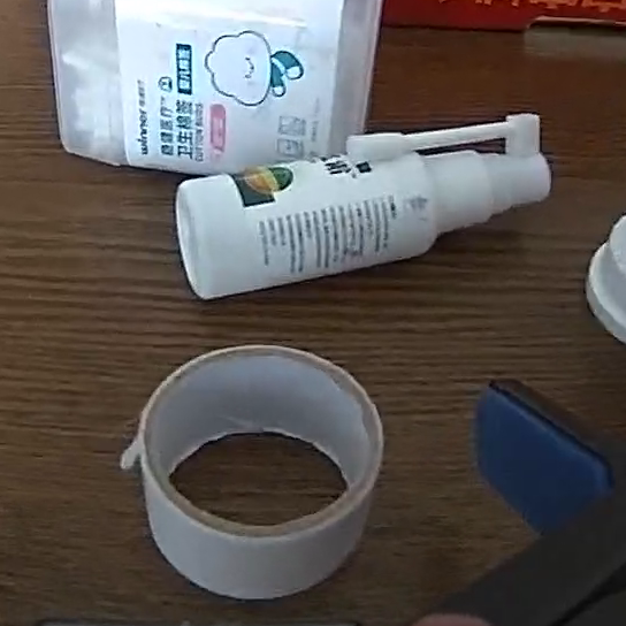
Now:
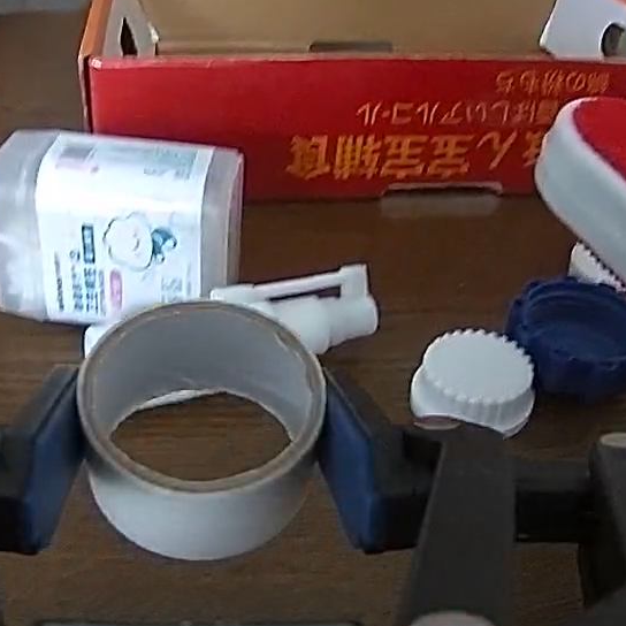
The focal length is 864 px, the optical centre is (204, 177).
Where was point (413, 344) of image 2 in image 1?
[588, 220]
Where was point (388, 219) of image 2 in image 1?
[532, 56]
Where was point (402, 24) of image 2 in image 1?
out of view
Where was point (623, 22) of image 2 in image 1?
out of view
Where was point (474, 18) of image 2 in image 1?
out of view
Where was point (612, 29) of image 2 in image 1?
out of view
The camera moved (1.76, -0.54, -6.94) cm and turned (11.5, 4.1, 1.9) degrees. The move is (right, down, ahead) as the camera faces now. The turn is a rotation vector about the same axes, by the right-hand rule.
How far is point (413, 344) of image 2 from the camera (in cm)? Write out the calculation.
Match in image 1: (588, 220)
Lens distortion: too large to triangulate
Depth ≈ 29.9 cm
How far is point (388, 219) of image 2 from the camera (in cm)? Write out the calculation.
Match in image 1: (532, 56)
Lens distortion: too large to triangulate
Depth ≈ 38.1 cm
